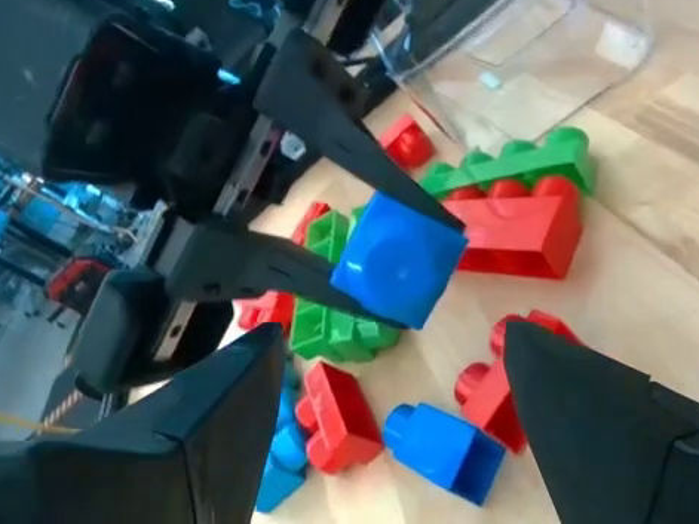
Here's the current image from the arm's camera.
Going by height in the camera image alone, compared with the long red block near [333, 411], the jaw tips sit higher.
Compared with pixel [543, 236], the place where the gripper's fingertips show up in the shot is lower.
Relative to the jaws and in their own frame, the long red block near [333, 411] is 2.4 centimeters left, 13.0 centimeters down and 14.7 centimeters forward.
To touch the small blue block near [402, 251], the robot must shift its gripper 0.2 centimeters right, 1.5 centimeters up and 2.3 centimeters forward.
